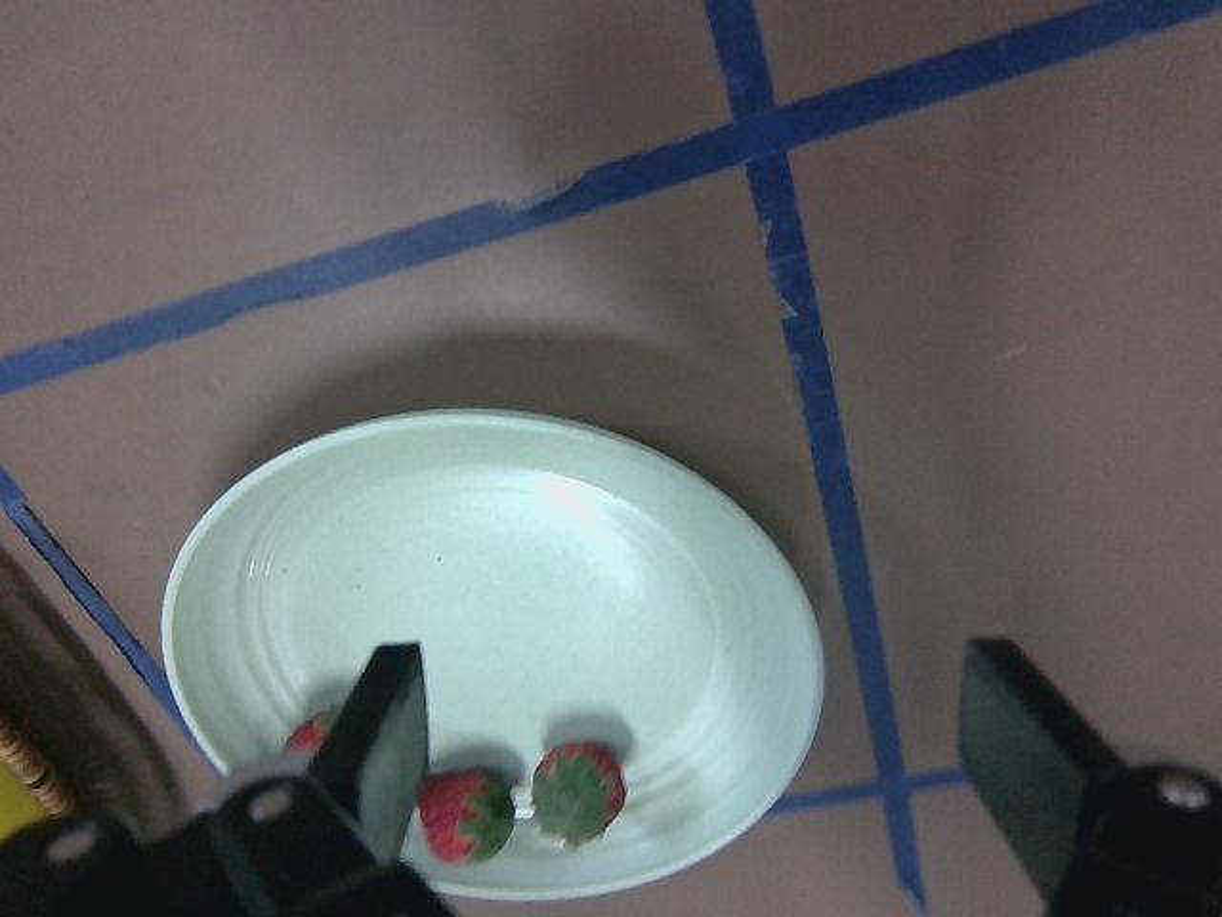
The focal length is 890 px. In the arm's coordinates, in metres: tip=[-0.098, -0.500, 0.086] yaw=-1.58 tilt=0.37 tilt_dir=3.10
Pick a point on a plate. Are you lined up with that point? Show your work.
Plate: pixel (575, 554)
Where the gripper would land: (677, 404)
Gap right in the picture ≈ -0.030 m
Gap up in the picture ≈ -0.044 m
Picture right, in the arm's axes = (cos(yaw), sin(yaw)) = (cos(-1.58), sin(-1.58)) = (-0.009, -1.000)
Picture up, in the arm's axes = (-sin(yaw), cos(yaw)) = (1.000, -0.009)
Move = gap right × picture right + gap up × picture up = -0.030 × (-0.009, -1.000) + (-0.044) × (1.000, -0.009) = (-0.044, 0.030) m
Goal = tip + move = (-0.098, -0.500) + (-0.044, 0.030) = (-0.142, -0.470) m
Length of the move = √((-0.044)² + 0.030²) = 0.053 m
Lined up (within 0.02 m)? 0.053 ≥ 0.02, so no
